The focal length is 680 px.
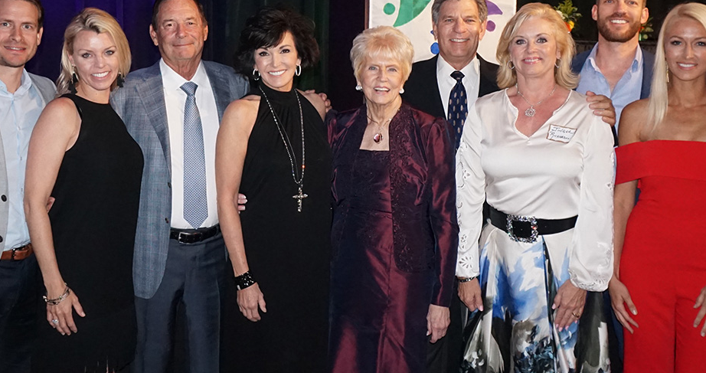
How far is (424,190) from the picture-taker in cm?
254

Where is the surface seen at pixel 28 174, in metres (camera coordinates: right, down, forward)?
(-1.07, -0.04, 2.26)

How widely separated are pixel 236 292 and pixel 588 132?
1.41 m

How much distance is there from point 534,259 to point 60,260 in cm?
167

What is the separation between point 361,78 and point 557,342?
1224mm

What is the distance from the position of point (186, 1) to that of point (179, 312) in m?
2.43

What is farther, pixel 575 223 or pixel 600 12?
pixel 600 12

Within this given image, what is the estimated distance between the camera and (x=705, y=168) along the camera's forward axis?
243 cm

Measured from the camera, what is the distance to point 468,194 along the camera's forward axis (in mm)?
2563

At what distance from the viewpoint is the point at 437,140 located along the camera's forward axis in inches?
100

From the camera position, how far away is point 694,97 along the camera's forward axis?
253 cm

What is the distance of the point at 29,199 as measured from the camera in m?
2.26

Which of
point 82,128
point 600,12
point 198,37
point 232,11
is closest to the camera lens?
point 82,128

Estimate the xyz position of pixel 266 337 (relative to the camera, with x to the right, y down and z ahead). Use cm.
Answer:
(-32, 56, 256)

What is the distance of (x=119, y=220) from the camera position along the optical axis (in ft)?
8.00

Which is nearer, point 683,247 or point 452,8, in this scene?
point 683,247

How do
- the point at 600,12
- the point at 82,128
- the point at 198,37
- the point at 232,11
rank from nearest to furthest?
the point at 82,128 → the point at 198,37 → the point at 600,12 → the point at 232,11

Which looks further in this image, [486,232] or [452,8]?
[452,8]

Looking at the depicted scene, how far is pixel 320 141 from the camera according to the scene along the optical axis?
2630mm

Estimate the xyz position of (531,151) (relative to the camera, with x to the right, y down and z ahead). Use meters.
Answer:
(0.64, -0.13, 2.44)

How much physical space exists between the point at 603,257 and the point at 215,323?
153 centimetres

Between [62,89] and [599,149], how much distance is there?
6.35 ft

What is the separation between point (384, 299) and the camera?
8.29 ft
